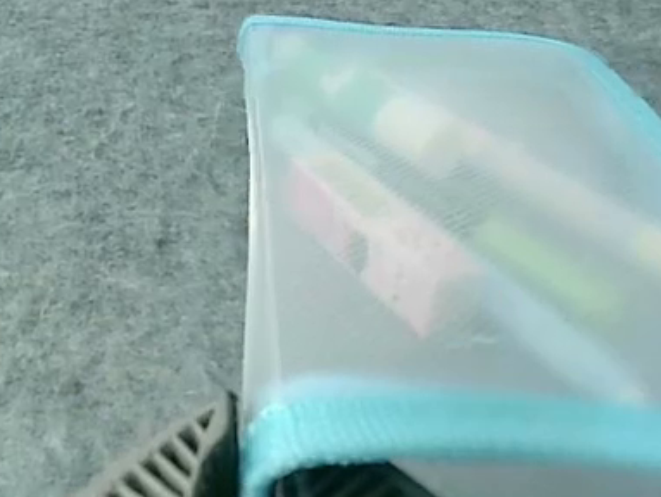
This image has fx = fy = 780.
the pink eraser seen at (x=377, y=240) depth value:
20.9 cm
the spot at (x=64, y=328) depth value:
22.4 cm
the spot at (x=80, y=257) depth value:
24.1 cm
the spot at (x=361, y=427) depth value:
10.7 cm
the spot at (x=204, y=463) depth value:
10.7 cm
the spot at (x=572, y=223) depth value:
22.2 cm
